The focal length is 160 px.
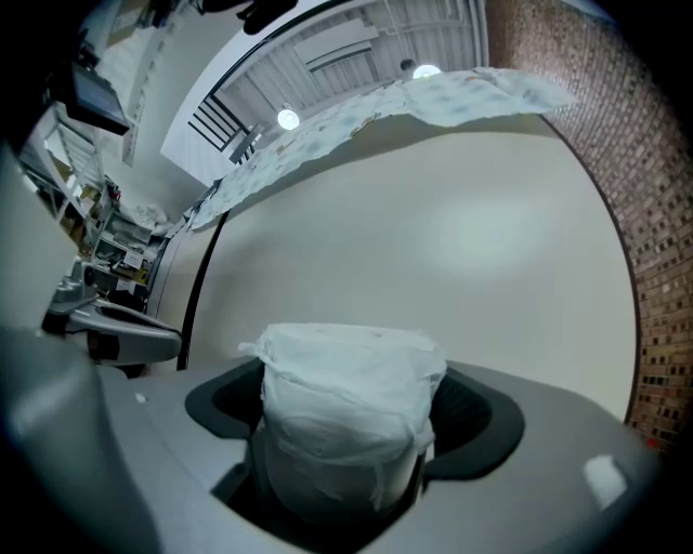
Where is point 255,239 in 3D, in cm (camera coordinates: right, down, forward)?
(-19.3, -7.5, 30.9)

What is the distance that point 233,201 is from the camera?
1.402 ft

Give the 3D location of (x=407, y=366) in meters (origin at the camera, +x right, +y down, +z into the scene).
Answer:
(0.032, 0.048, 0.077)

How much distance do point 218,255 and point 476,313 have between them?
0.573 meters

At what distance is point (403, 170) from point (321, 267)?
16.5cm

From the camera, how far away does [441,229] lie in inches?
5.56

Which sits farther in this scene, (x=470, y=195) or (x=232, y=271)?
(x=232, y=271)

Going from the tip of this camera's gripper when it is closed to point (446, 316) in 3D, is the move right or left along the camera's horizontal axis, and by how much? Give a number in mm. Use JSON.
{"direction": "right", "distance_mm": 86}

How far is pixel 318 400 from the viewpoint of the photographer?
0.072m

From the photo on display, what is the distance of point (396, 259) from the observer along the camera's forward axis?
15.4cm

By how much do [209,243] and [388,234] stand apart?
610 millimetres

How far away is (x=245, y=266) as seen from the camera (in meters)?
0.295

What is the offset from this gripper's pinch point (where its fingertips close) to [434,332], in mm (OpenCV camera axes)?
(77, -7, 12)

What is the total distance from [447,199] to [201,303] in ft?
1.937

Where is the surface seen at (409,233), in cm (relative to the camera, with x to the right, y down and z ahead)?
(6.2, -4.3, 15.6)

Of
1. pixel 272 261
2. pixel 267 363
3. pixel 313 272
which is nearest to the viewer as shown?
pixel 267 363

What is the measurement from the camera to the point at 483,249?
11.7 cm

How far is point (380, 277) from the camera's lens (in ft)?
0.513

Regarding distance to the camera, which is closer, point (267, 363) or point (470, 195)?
point (267, 363)

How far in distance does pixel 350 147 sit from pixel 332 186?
0.297 ft

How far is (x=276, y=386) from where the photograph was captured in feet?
0.260

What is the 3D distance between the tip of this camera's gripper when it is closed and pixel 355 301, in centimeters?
6.3

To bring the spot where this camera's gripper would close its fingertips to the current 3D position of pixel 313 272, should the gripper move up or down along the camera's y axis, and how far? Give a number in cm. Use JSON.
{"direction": "up", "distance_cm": 5.8}

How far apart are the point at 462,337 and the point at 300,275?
18.9 centimetres

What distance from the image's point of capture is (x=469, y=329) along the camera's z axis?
0.350 ft

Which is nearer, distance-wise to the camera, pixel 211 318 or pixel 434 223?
pixel 434 223

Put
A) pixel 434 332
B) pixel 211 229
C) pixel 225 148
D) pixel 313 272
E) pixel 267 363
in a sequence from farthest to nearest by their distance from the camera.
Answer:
1. pixel 225 148
2. pixel 211 229
3. pixel 313 272
4. pixel 434 332
5. pixel 267 363
